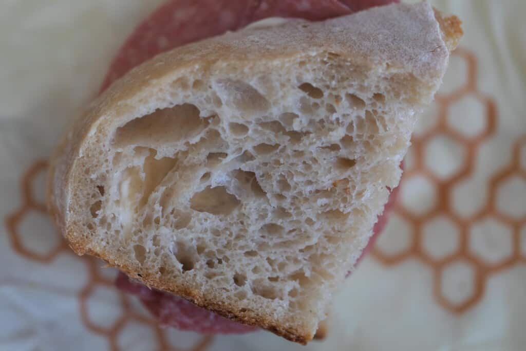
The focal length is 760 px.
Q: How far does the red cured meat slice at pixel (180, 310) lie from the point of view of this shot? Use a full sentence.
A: The red cured meat slice at pixel (180, 310) has a depth from the camera of 0.21 metres.
